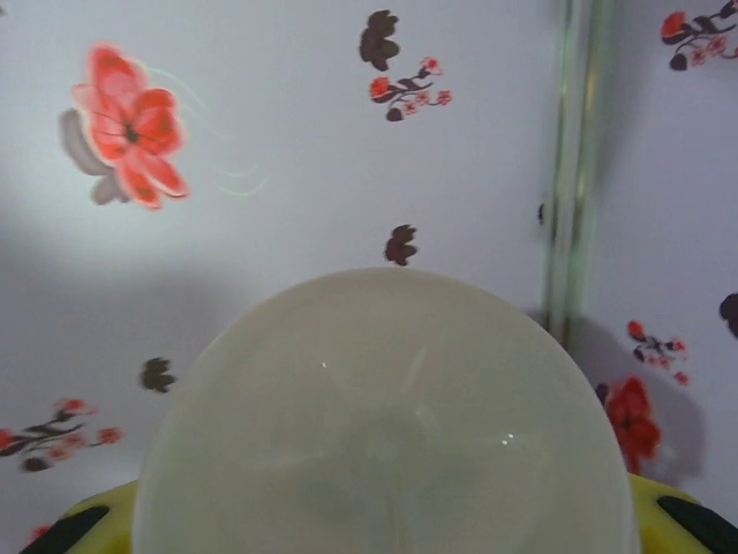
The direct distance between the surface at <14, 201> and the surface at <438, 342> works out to 15.5 in.
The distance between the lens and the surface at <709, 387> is 13.6 in.
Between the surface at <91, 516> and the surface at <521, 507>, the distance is 2.4 in.
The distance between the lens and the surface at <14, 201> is 13.5 in.
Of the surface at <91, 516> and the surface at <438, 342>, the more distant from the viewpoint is the surface at <438, 342>.
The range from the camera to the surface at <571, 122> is 15.7 in.
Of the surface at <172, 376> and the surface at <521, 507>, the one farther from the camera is the surface at <172, 376>.
